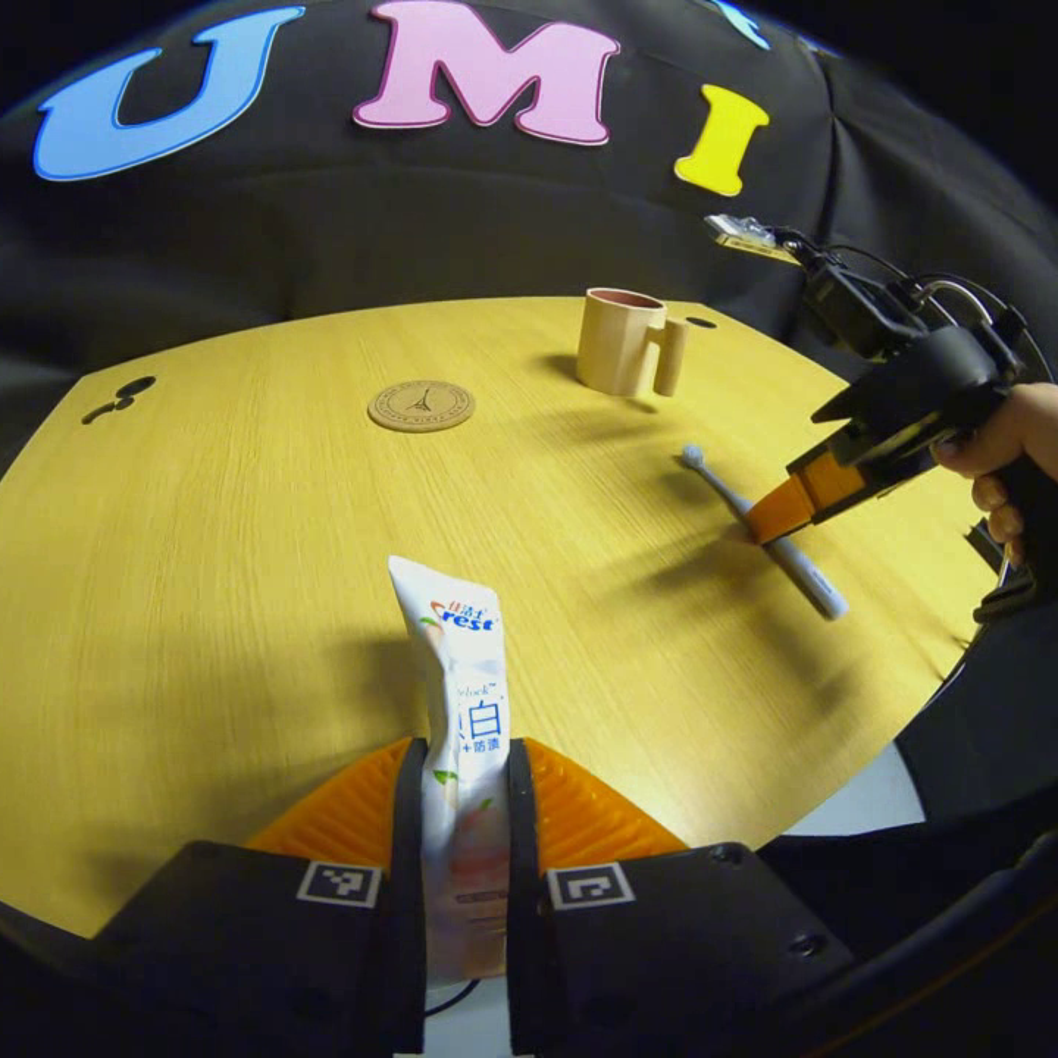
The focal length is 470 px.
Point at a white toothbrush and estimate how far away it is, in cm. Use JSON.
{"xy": [789, 556], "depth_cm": 26.8}
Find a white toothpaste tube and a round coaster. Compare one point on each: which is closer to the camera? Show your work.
White toothpaste tube: at (450, 607), depth ~ 14.3 cm
Round coaster: at (423, 406), depth ~ 37.9 cm
Depths: 14.3 < 37.9
Closer to the camera: white toothpaste tube
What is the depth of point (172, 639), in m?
0.216
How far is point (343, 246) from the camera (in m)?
0.470
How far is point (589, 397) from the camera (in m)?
0.409
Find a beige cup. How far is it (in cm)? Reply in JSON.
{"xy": [626, 318], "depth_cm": 35.0}
